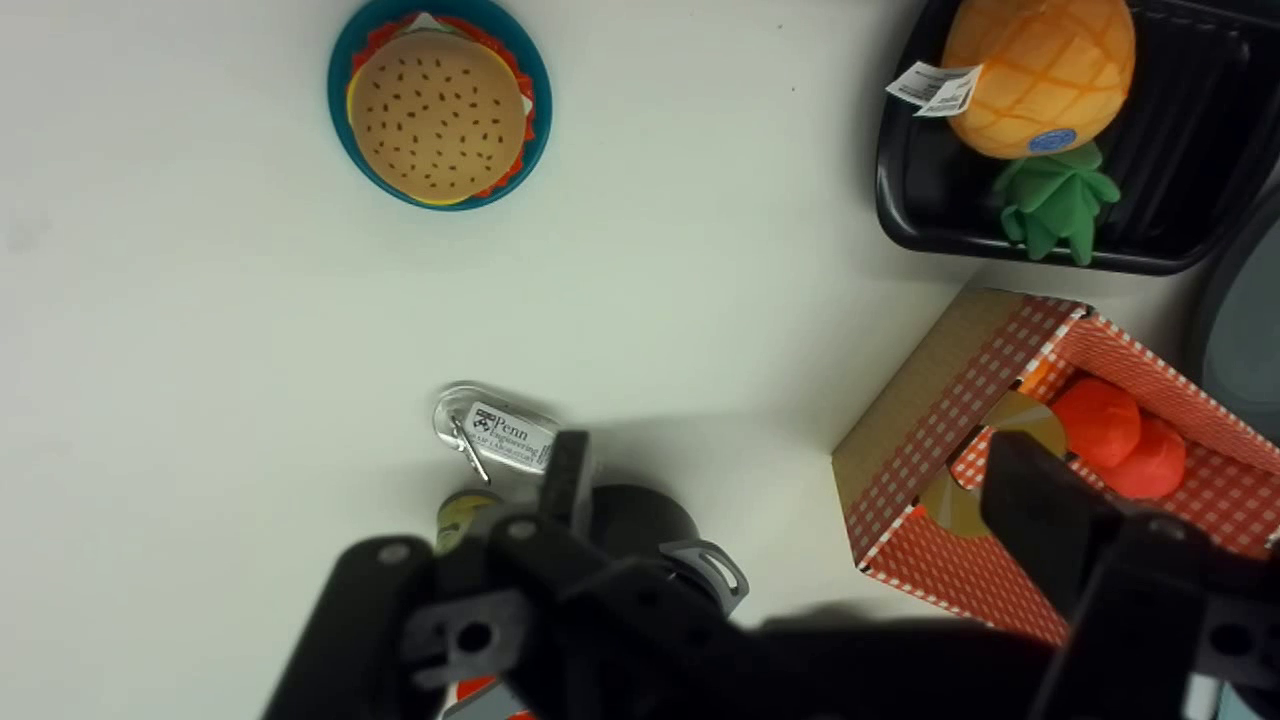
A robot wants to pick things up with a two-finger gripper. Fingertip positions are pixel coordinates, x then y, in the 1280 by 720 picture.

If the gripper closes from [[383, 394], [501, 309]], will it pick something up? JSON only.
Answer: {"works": false, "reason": "misses"}

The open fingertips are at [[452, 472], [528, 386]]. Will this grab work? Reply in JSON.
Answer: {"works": true}

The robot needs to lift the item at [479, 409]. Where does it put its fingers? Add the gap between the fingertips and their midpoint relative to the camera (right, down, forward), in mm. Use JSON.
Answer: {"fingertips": [[471, 375], [511, 475]], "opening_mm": 73, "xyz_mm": [-88, 38, 427]}

